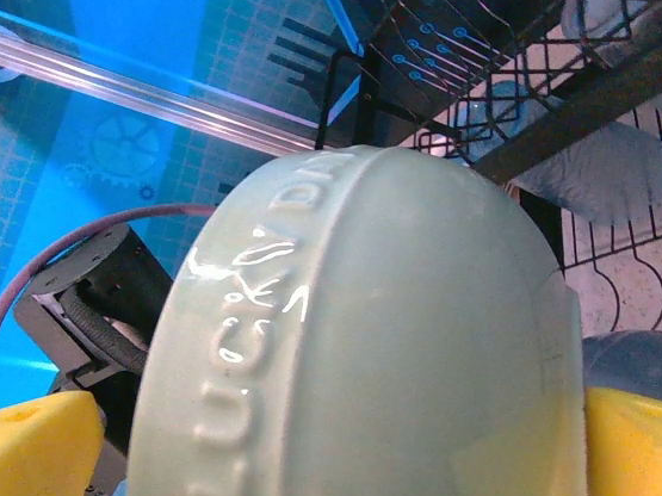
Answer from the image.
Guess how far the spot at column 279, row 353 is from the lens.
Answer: 2.4 inches.
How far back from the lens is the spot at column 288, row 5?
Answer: 24.1 inches.
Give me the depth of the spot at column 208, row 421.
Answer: 2.4 inches.
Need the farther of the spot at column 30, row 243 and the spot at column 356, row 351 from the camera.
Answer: The spot at column 30, row 243.
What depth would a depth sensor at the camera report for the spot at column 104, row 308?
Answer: 8.9 inches.
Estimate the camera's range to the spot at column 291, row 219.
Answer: 2.9 inches.
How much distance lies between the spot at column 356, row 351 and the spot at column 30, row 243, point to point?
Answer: 34.4 inches.
